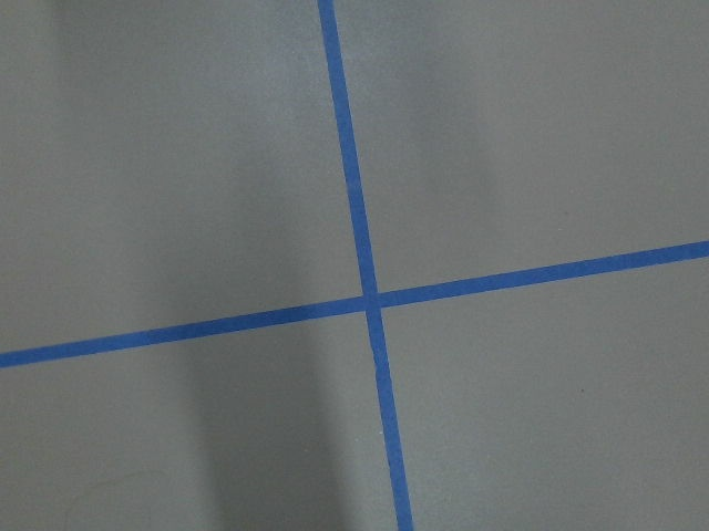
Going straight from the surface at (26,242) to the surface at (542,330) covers 35.8 centimetres.
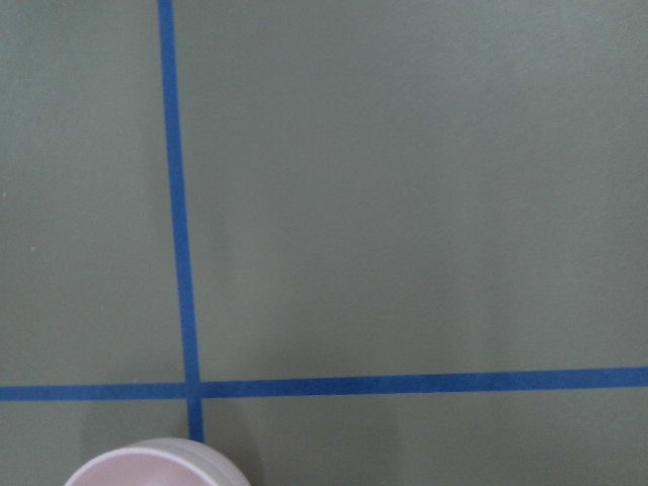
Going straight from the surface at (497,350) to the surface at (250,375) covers 14.3 centimetres.
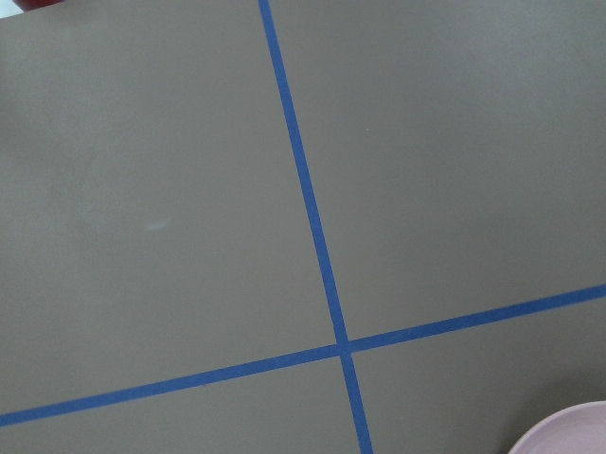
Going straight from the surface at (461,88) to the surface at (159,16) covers 30.4 centimetres.
